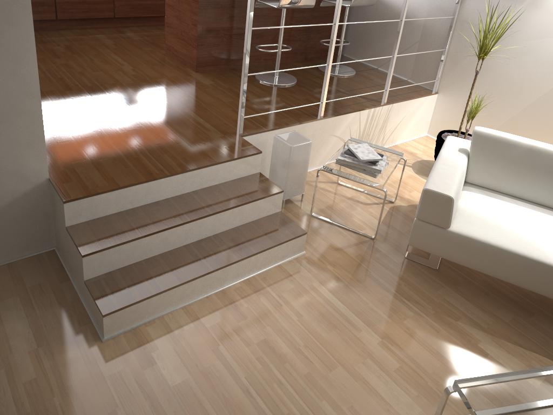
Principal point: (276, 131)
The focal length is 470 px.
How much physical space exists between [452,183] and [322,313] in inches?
39.8

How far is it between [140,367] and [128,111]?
1.80 m

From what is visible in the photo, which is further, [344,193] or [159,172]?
[344,193]

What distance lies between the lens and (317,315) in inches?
94.9

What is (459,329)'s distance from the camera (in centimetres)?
243

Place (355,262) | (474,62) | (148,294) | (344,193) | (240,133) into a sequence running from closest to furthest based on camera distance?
(148,294), (355,262), (240,133), (344,193), (474,62)

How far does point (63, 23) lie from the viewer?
5.06 metres

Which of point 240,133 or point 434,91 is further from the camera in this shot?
point 434,91

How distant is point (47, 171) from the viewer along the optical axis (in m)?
2.45

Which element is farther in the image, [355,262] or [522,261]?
[355,262]

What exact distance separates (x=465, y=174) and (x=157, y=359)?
6.73 ft

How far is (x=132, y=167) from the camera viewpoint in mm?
2654

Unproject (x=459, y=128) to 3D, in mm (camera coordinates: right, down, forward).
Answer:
(1478, -23, 3813)

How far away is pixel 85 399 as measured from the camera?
1878 millimetres

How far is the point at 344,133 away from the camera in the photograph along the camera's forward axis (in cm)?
388

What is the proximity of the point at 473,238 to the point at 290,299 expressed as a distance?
1033 millimetres

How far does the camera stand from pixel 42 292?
2.35 m

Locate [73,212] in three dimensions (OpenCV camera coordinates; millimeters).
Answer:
(-1009, 399, 2352)

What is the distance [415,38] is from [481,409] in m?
3.54

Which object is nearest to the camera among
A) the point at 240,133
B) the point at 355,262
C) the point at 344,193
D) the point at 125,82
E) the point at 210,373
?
the point at 210,373

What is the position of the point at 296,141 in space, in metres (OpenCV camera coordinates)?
(0.13, 0.07, 3.13)

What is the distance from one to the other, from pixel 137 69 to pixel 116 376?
2.75 meters

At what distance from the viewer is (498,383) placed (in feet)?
6.11
